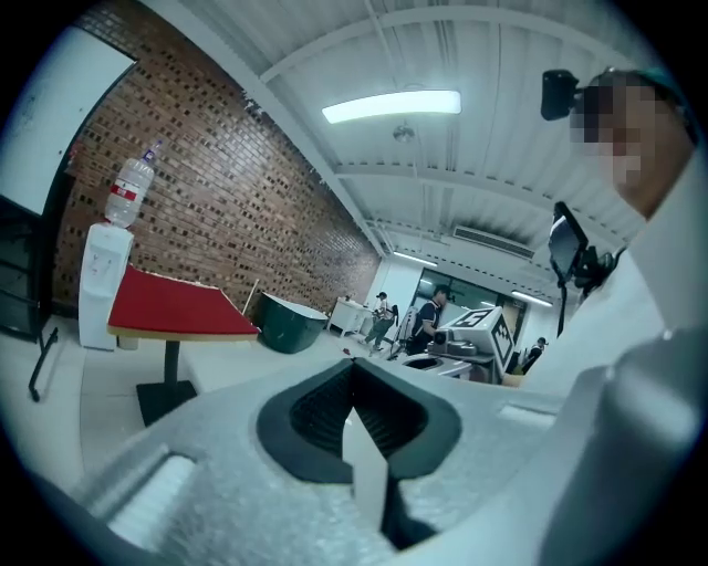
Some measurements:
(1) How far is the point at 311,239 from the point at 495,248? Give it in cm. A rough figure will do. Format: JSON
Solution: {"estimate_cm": 289}
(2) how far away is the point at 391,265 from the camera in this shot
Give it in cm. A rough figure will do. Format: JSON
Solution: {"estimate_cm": 512}
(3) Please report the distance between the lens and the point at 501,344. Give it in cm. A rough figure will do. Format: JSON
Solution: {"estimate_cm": 15}
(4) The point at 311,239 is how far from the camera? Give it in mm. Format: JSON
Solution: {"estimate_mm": 2529}
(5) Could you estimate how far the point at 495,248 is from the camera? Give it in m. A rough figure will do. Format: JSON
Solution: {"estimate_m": 2.13}
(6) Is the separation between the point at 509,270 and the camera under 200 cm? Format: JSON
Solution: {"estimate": false}
